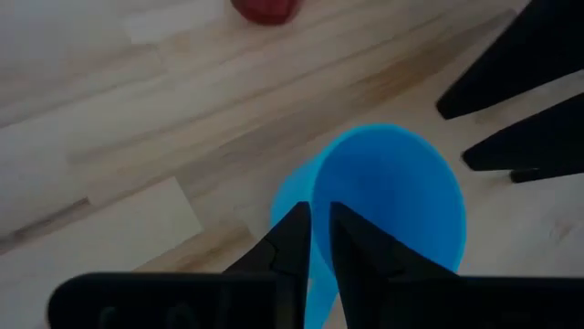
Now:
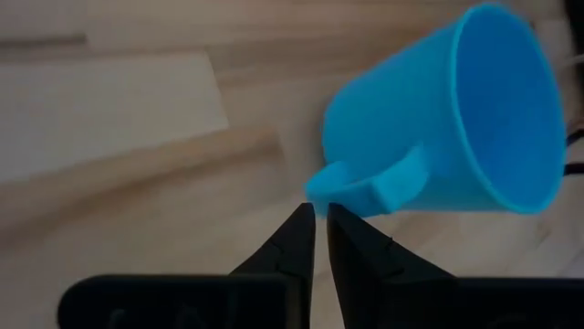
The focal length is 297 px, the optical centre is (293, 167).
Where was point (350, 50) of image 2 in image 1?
[300, 125]
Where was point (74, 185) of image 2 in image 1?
hidden
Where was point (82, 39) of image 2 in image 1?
[85, 201]
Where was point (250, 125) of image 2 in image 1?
[221, 222]
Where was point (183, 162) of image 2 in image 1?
[173, 267]
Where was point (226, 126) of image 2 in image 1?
[201, 229]
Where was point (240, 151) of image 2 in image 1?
[216, 245]
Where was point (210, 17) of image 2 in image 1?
[172, 147]
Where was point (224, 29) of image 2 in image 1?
[185, 152]
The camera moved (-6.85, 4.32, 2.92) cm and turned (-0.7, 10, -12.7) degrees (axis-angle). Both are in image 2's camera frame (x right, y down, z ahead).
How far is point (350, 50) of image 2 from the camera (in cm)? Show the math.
In image 1: (300, 125)
Lens distortion: small
With the camera's turn undone = (300, 125) rotated by (0.7, -10, 12.7) degrees = (258, 118)
Parallax in x = 258 - 350 = -92 px
Pixels from centre = 258 - 293 = -35 px
Depth = (focal length * move right - pixels from centre * move ahead) / parallax = (297 * (-6.85) - (-35) * 2.92) / (-92) = (-2034.45 - (-102.2)) / (-92) = -1932.25 / (-92) = 21.0 cm
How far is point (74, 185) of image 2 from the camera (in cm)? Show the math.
In image 1: hidden, so can't triangulate
Depth by eye ~ 12.3 cm
